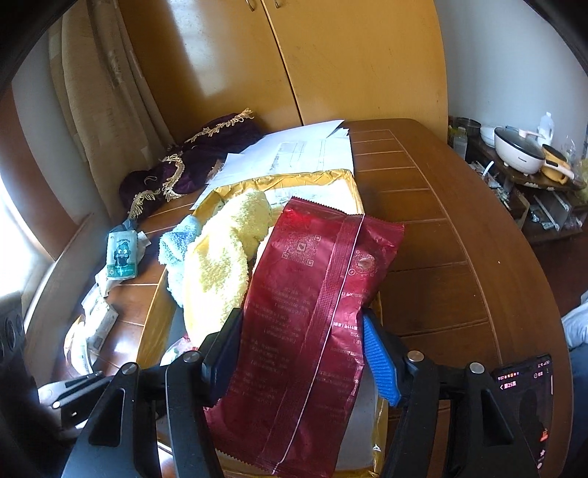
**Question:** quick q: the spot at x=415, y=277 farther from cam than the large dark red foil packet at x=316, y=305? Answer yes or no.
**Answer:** yes

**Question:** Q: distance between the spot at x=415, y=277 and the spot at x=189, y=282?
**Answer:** about 19.2cm

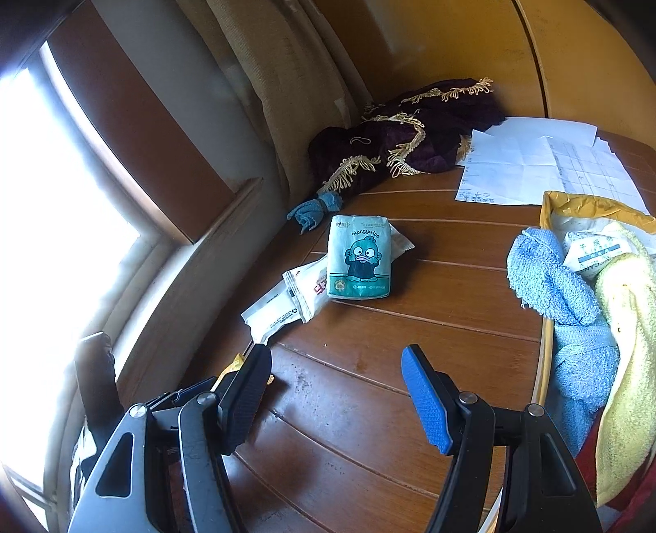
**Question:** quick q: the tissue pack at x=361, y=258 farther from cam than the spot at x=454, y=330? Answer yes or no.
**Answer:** yes

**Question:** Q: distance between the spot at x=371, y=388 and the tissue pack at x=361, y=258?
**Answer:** about 11.2cm

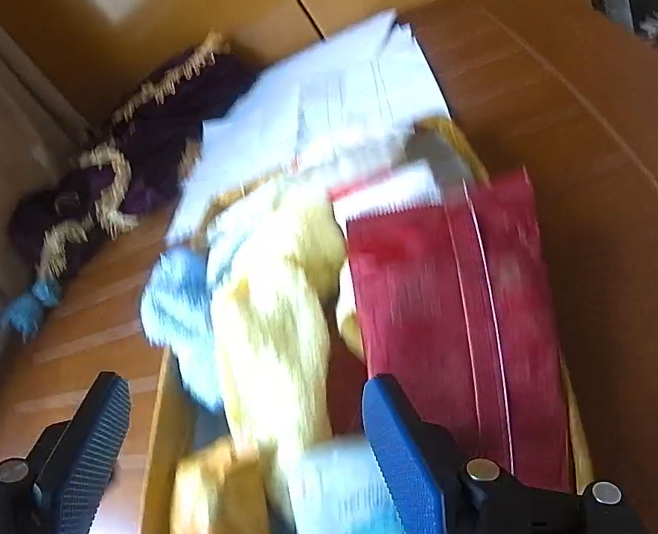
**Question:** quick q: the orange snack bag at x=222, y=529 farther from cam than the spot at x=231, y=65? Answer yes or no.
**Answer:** no

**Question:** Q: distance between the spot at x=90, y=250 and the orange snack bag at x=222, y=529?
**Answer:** about 44.3cm

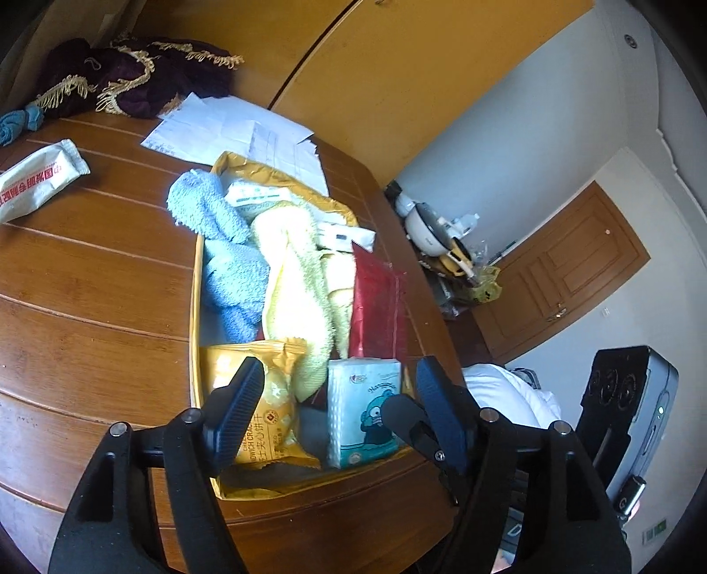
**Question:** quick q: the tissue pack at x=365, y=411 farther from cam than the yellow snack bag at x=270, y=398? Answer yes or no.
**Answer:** yes

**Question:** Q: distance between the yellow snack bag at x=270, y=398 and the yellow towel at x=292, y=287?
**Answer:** about 7.1cm

